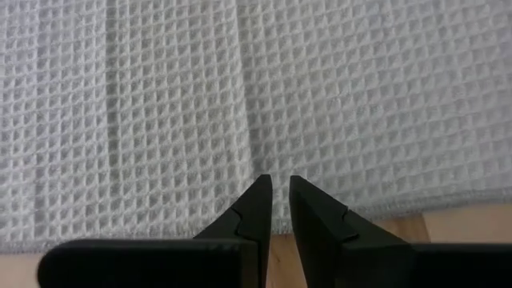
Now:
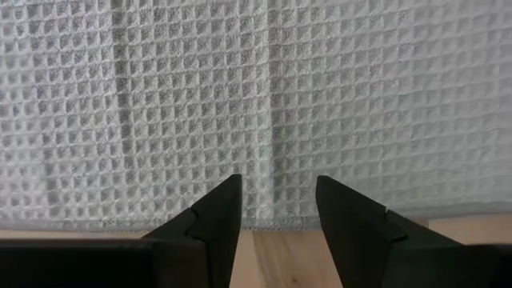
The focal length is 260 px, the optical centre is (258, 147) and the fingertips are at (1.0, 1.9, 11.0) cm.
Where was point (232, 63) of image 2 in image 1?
[210, 77]
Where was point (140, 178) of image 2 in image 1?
[124, 190]
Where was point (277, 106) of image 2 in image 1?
[252, 109]
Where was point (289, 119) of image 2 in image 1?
[265, 121]
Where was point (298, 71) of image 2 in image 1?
[269, 78]
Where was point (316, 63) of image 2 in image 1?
[285, 69]
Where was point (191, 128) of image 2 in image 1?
[174, 138]
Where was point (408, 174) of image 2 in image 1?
[391, 166]
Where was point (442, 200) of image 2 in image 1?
[432, 189]
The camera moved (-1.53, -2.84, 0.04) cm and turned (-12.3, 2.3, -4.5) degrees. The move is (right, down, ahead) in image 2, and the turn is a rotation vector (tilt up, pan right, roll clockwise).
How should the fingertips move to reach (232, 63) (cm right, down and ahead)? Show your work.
Match in image 1: (210, 77)
Lens distortion: small
Without the rotation = (210, 77) rotated by (12.3, -2.3, 4.5) degrees = (203, 7)
Disparity in y = 7 - 63 = -56 px
Pixels from centre = 7 - 147 = -140 px
Depth = (focal length × move down - pixels from centre × move ahead) / disparity = (260 × (-2.84) - (-140) × 0.04) / (-56) = (-738.4 - (-5.6)) / (-56) = -732.8 / (-56) = 13.1 cm
Right of the camera = (x - centre x) × depth / focal length = (232 - 258) × 13.1 / 260 = -1.3 cm
Down from the camera = (y - centre y) × depth / focal length = (63 - 147) × 13.1 / 260 = -4.2 cm
Offset = (right, down, depth) - fingertips = (-1.3, -4.2, 13.1) - (1.0, 1.9, 11.0) = (-2.3, -6.1, 2.1) cm
Would the fingertips close on that exact spot? no
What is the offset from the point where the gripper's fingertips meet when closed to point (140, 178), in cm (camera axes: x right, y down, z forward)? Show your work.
Match in image 1: (124, 190)
Lens distortion: small
Without the rotation = (124, 190) rotated by (12.3, -2.3, 4.5) degrees = (111, 123)
Disparity in y = 123 - 178 = -55 px
Pixels from centre = 123 - 147 = -24 px
Depth = (focal length × move down - pixels from centre × move ahead) / disparity = (260 × (-2.84) - (-24) × 0.04) / (-55) = (-738.4 - (-0.96)) / (-55) = -737.44 / (-55) = 13.4 cm
Right of the camera = (x - centre x) × depth / focal length = (140 - 258) × 13.4 / 260 = -6.1 cm
Down from the camera = (y - centre y) × depth / focal length = (178 - 147) × 13.4 / 260 = 1.6 cm
Offset = (right, down, depth) - fingertips = (-6.1, 1.6, 13.4) - (1.0, 1.9, 11.0) = (-7.1, -0.3, 2.4) cm
Would the fingertips close on that exact spot? no
